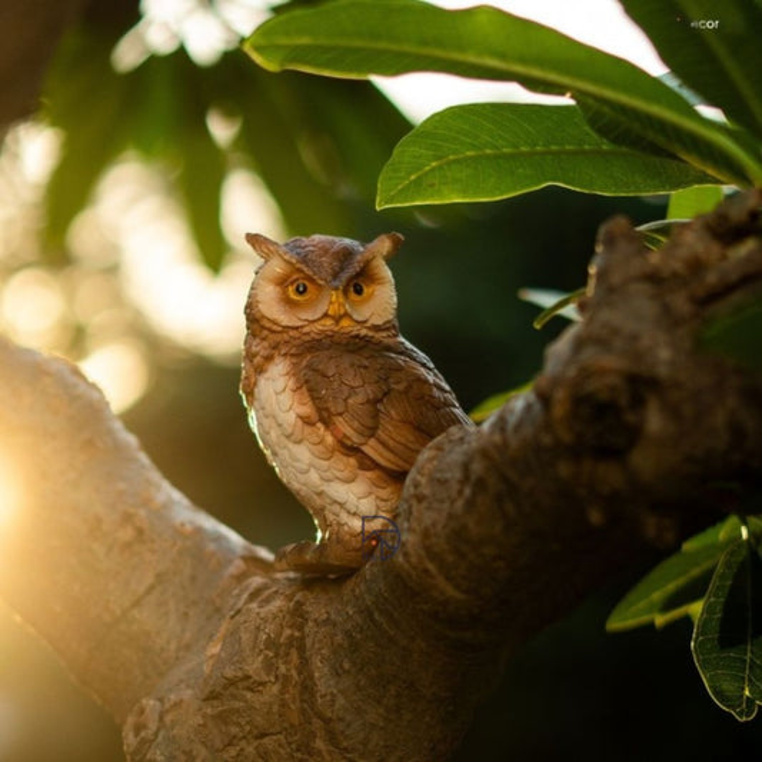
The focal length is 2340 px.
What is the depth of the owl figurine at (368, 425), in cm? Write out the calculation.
Endpoints: (261, 234), (334, 576)
True size: about 13.9 cm
Apparent size = sqrt((334 - 261)^2 + (576 - 234)^2) = 350 px
Depth = focal length * true size / apparent size = 2340 * 13.9 / 350 = 92.9 cm
